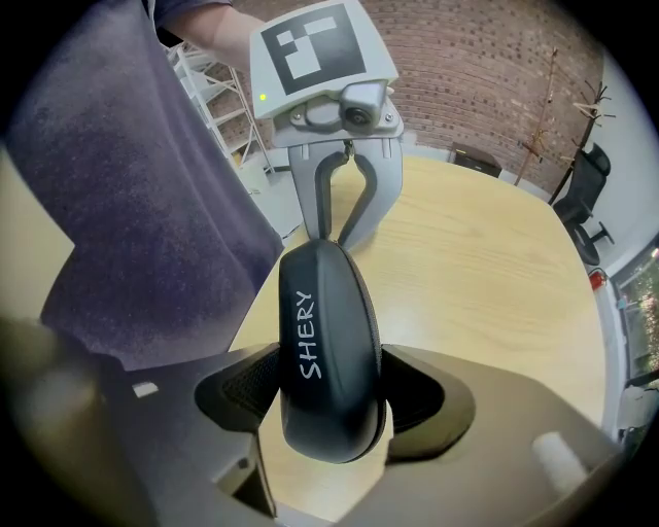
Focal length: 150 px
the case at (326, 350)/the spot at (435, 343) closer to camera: case at (326, 350)
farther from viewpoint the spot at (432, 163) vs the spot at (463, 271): spot at (432, 163)
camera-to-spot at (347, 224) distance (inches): 5
